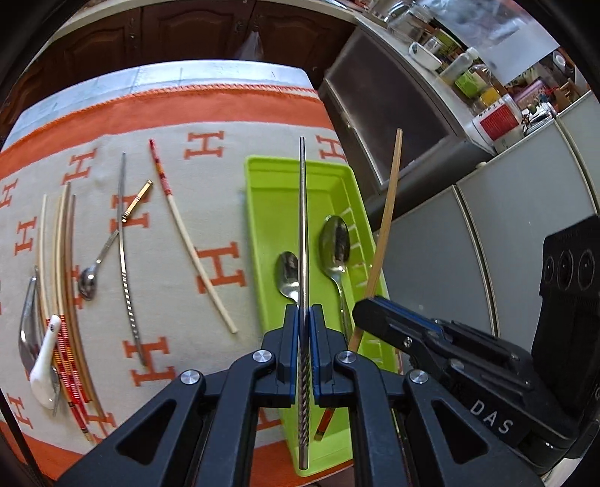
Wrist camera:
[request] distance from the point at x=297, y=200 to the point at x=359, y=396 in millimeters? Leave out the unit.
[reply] 225
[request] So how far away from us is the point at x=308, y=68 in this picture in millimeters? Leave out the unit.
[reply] 730
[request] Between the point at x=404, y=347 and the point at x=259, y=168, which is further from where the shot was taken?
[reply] point at x=259, y=168
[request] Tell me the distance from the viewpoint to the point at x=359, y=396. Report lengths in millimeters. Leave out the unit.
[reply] 58
